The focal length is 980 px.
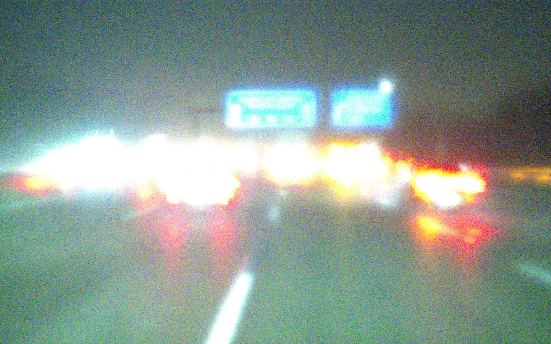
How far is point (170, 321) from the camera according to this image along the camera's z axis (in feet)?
29.7

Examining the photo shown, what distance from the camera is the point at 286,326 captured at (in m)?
8.73

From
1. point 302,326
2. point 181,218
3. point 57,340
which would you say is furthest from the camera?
point 181,218

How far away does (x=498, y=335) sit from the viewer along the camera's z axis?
837 centimetres

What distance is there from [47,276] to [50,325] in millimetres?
3434

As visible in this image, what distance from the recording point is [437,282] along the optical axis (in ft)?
39.4

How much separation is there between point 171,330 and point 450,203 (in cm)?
1810

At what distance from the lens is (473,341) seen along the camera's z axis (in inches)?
323

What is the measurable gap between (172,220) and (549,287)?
13605 mm

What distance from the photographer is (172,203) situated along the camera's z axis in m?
24.3

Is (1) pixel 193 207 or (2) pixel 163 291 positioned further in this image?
(1) pixel 193 207

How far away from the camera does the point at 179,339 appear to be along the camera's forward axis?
812 cm

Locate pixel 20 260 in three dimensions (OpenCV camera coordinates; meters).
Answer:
(-3.57, 1.29, 13.89)

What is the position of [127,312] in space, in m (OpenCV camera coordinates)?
(-1.43, 1.40, 9.64)

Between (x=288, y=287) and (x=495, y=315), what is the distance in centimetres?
260

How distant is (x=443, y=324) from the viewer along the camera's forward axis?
29.1 feet

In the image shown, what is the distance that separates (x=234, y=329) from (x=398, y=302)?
234 cm

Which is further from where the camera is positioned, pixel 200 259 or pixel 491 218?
pixel 491 218

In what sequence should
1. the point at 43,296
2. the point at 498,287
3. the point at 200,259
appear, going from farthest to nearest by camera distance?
the point at 200,259
the point at 498,287
the point at 43,296

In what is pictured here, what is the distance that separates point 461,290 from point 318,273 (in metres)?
2.01

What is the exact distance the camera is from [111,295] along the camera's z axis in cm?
1055

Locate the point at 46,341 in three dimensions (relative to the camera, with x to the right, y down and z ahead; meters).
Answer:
(-1.82, 1.38, 7.91)

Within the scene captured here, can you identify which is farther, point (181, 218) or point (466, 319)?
point (181, 218)
